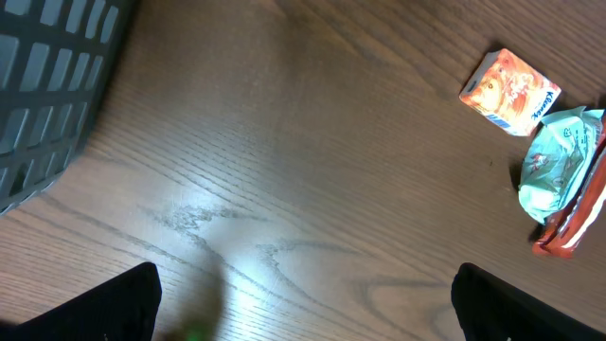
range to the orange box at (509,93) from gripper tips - 28.8 centimeters
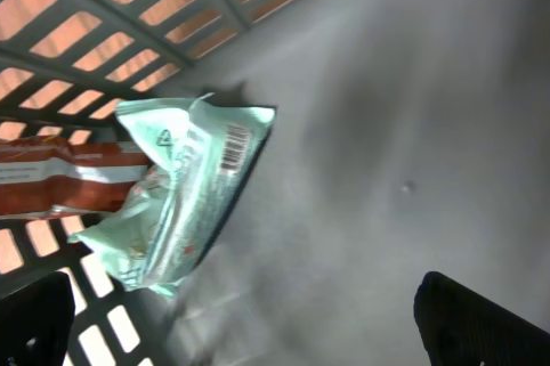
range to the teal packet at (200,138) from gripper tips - 9.9 centimeters
